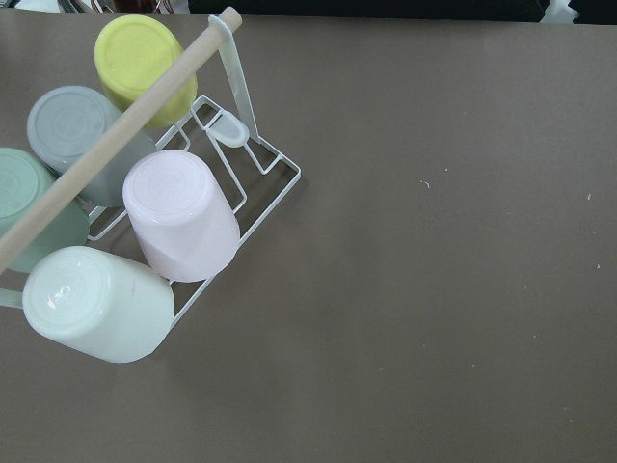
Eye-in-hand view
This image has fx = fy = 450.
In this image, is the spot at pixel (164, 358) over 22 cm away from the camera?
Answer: yes
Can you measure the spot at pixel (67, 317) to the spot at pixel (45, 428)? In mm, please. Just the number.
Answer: 206
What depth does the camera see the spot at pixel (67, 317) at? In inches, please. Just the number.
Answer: 10.2
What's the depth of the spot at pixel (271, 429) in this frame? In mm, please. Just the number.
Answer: 398
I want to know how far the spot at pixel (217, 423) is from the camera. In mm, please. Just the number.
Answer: 398
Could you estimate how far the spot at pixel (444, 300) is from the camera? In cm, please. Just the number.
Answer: 42.7
